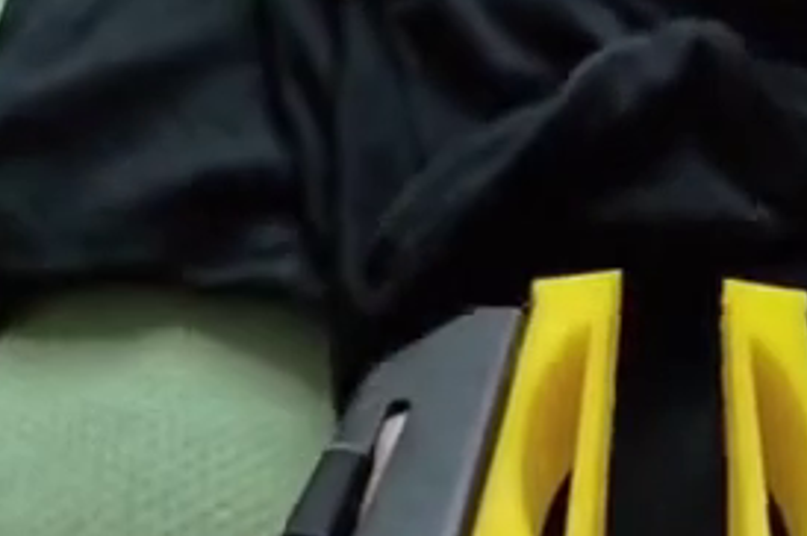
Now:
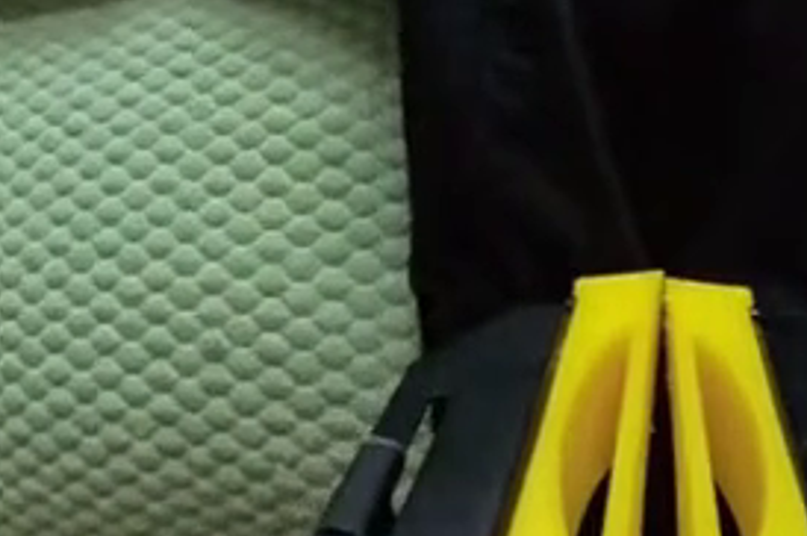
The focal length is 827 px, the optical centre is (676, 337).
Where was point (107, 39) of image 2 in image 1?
[133, 363]
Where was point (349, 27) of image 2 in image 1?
[302, 367]
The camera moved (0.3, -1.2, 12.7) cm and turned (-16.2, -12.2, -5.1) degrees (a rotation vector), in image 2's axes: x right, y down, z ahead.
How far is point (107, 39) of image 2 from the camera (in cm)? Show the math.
In image 1: (133, 363)
Lens distortion: too large to triangulate
Depth ~ 16.6 cm
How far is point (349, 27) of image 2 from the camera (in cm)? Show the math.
In image 1: (302, 367)
Lens distortion: too large to triangulate
Depth ~ 17.0 cm
